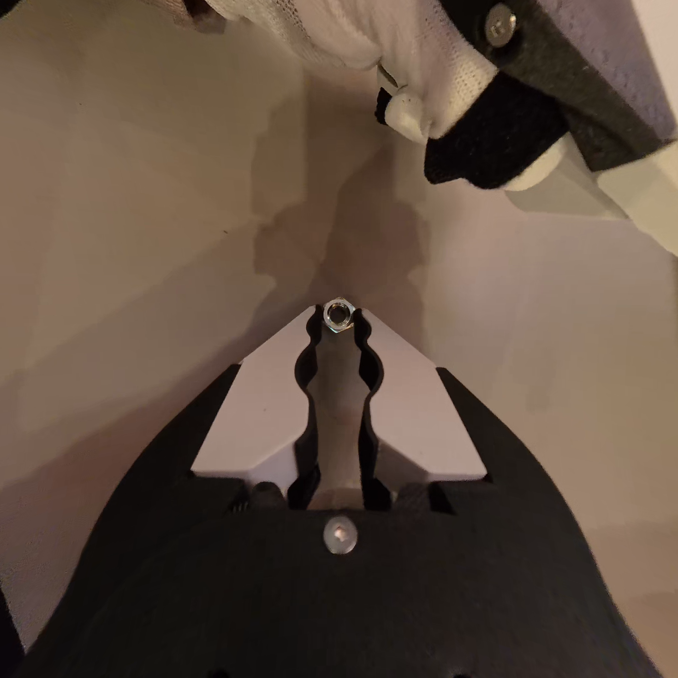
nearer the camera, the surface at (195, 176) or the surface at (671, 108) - the surface at (671, 108)
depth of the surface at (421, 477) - 63 mm
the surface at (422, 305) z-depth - 163 mm
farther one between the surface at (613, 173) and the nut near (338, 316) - the nut near (338, 316)
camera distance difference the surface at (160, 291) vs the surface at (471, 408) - 70 mm
